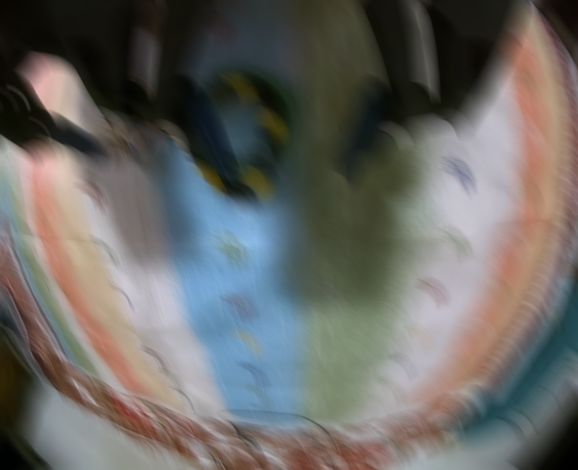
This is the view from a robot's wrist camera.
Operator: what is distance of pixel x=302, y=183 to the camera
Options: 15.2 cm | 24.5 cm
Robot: 15.2 cm
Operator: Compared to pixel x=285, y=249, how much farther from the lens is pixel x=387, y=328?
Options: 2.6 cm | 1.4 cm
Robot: 2.6 cm
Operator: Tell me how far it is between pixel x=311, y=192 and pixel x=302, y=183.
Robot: 0.9 cm
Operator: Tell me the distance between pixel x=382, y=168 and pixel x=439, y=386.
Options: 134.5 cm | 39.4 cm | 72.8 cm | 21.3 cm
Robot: 39.4 cm
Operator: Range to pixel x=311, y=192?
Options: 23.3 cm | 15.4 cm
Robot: 15.4 cm
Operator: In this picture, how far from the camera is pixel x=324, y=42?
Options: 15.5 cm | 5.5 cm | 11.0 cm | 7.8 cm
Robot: 11.0 cm
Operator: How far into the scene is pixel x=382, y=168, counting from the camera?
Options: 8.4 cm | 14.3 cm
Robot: 14.3 cm
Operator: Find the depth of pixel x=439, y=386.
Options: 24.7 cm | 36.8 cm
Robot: 24.7 cm
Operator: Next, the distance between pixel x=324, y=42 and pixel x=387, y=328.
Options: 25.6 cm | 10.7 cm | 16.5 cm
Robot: 25.6 cm
